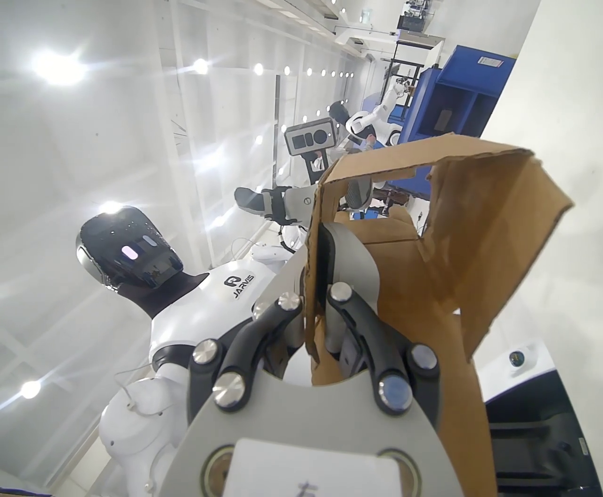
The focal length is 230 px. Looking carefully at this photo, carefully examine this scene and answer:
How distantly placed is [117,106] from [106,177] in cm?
98.2

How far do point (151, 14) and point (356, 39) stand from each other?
6002mm

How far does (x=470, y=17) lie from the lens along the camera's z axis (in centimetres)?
327.8

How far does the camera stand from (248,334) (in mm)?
73

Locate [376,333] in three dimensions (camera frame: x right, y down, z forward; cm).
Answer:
(2.0, 3.1, 7.2)

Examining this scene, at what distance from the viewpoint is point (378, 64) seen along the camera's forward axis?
6731mm

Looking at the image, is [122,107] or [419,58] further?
[419,58]

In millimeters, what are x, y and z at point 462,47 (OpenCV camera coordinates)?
(584, -751, 872)

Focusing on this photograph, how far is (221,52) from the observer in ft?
12.876

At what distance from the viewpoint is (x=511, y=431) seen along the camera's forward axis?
0.598m

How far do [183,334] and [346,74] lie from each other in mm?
9001

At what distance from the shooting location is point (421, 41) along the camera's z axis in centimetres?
450.1

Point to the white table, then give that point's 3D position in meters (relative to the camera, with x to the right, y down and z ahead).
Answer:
(565, 155), at (0.394, -0.125, 0.340)

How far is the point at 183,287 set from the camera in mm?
502

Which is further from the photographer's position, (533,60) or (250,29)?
(250,29)

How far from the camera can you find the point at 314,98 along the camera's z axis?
6.898 meters

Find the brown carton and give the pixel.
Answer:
(423, 264)

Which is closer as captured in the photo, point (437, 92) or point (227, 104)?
point (437, 92)

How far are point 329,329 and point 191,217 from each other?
4929 mm
